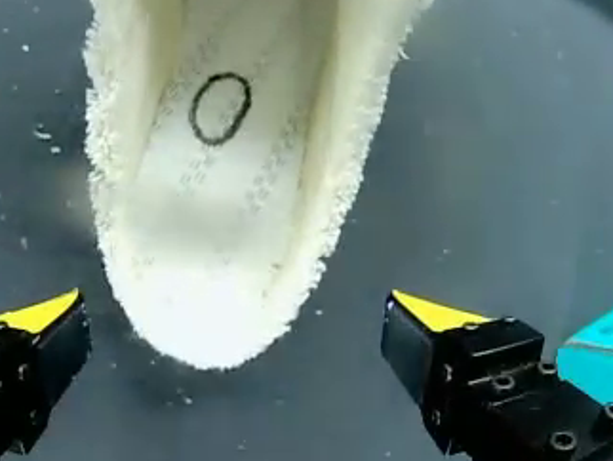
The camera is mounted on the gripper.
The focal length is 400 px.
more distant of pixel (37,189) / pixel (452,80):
pixel (452,80)
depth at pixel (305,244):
0.121m
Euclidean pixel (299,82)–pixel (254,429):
0.151m
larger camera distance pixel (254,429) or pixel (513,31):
pixel (513,31)
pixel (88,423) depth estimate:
0.141m
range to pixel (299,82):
0.160m
